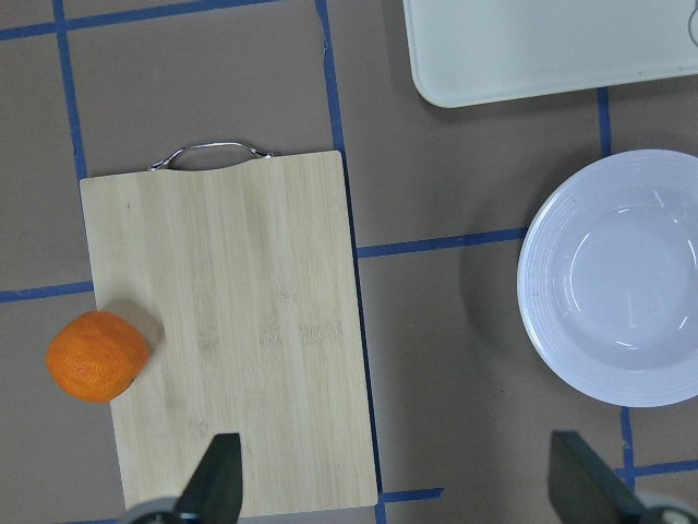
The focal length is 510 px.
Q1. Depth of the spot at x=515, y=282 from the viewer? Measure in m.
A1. 0.470 m

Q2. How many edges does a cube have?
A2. A cube has 12 edges.

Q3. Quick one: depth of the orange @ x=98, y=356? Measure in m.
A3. 0.416 m

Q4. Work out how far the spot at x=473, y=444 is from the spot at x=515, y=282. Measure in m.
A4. 0.160 m

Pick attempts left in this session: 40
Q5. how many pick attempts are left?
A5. There are 40 pick attempts left.

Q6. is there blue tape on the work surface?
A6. Yes, in a grid.

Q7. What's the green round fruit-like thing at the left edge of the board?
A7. It's orange, not green.

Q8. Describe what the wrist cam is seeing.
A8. A top-down view of a grey surface marked with a blue tape grid, with a wooden board, an orange fruit, a round white dish, part of a white tray and dark gripper fingers at the bottom edge.

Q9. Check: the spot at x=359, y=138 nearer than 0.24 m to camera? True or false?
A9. False

